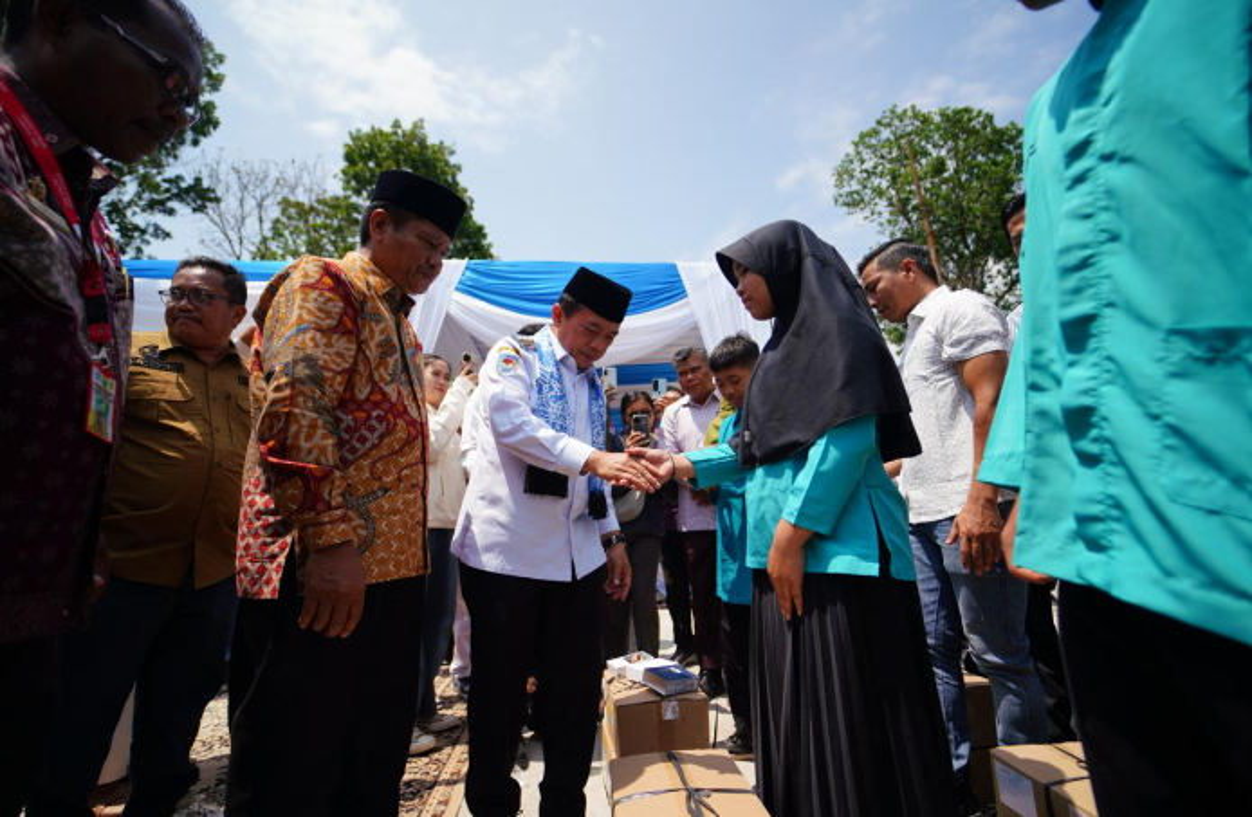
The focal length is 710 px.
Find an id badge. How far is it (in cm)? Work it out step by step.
Position in the image: (101, 403)
Endpoints: (101, 365), (101, 439)
Apparent size = 439 − 365 = 74 px
True size ≈ 11.2 cm
Distance from the camera = focal length × true size / apparent size = 710 × 11.2 / 74 = 107.5 cm
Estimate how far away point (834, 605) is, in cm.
157.0
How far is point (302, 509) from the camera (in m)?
1.33
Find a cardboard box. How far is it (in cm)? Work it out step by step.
Position in the image: (652, 720)
Endpoints: (605, 715), (708, 725)
Apparent size = √((708 − 605)² + (725 − 715)²) = 103 px
True size ≈ 34.9 cm
Distance from the camera = focal length × true size / apparent size = 710 × 34.9 / 103 = 240.6 cm
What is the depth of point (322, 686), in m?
1.41
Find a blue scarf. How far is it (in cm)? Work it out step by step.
Position in the image: (563, 424)
Endpoints: (545, 327), (592, 516)
Apparent size = √((592 − 545)² + (516 − 327)²) = 195 px
True size ≈ 57.7 cm
Distance from the camera = focal length × true size / apparent size = 710 × 57.7 / 195 = 210.1 cm
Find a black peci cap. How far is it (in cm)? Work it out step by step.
Position in the image: (421, 199)
Endpoints: (379, 179), (462, 217)
Apparent size = √((462 − 379)² + (217 − 179)²) = 91 px
True size ≈ 22.1 cm
Distance from the camera = focal length × true size / apparent size = 710 × 22.1 / 91 = 172.4 cm
